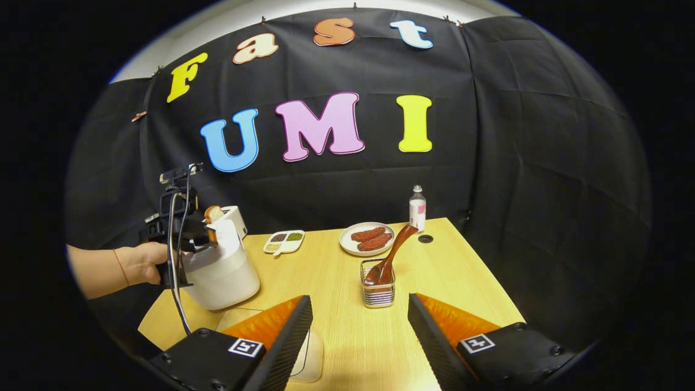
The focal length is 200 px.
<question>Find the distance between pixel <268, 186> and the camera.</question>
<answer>87.0 cm</answer>
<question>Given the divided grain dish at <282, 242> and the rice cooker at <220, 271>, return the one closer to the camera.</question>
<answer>The rice cooker</answer>
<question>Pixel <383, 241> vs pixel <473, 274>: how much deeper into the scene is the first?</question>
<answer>22.3 cm</answer>
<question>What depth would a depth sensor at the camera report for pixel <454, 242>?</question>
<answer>58.6 cm</answer>
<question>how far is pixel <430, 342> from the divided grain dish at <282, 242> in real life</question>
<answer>75.6 cm</answer>
